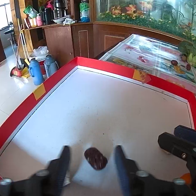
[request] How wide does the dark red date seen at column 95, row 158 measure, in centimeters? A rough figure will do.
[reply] 2cm or so.
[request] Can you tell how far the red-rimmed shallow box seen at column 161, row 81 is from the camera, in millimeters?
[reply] The red-rimmed shallow box seen at column 161, row 81 sits about 218mm away.
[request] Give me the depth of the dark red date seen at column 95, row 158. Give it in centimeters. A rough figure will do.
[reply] Somewhere near 14cm.
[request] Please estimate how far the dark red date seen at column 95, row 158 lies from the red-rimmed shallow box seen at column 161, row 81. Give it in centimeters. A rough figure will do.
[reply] Looks like 19cm.
